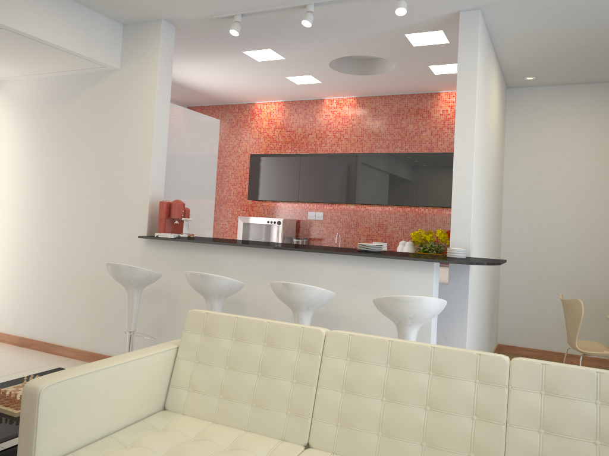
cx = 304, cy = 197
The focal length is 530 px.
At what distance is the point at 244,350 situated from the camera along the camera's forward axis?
252cm

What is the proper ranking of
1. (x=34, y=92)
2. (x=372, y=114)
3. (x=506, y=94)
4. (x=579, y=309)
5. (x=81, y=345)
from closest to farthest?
1. (x=579, y=309)
2. (x=81, y=345)
3. (x=34, y=92)
4. (x=506, y=94)
5. (x=372, y=114)

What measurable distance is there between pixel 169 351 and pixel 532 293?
192 inches

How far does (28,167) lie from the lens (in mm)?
5452

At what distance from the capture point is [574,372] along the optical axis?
6.40 feet

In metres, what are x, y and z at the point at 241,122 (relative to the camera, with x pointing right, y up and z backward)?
(-0.96, 1.15, -8.06)

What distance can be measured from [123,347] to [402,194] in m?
3.65

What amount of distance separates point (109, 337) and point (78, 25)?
9.15 feet

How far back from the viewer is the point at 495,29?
4.64 meters

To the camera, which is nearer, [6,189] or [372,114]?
[6,189]

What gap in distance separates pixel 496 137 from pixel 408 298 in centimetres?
312

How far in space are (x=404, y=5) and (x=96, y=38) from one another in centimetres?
274

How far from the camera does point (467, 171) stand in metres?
4.15

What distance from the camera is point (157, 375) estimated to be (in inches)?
100

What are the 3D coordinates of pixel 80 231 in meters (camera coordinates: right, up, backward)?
(-2.15, -0.33, -5.06)

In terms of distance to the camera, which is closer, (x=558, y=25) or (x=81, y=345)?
(x=558, y=25)

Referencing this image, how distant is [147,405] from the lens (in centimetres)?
249

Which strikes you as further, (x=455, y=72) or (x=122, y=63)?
(x=455, y=72)

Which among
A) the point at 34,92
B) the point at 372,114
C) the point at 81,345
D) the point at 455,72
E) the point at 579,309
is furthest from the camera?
the point at 372,114

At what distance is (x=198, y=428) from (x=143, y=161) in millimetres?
2935

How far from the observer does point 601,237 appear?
19.3ft

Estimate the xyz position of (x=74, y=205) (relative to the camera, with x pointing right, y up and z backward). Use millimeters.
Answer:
(-2244, -86, -5128)

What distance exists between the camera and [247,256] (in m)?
4.24
